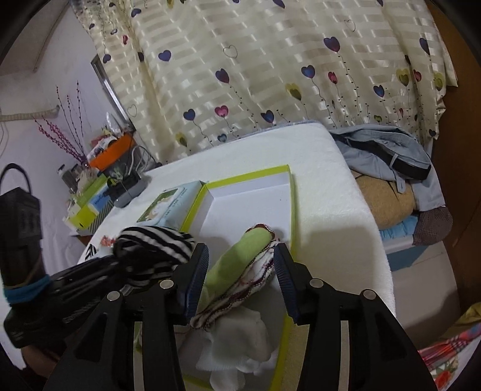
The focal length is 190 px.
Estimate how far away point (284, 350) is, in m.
0.103
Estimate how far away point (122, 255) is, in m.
0.125
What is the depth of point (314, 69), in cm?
44.4
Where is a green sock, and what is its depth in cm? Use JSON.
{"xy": [231, 265], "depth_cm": 14.7}
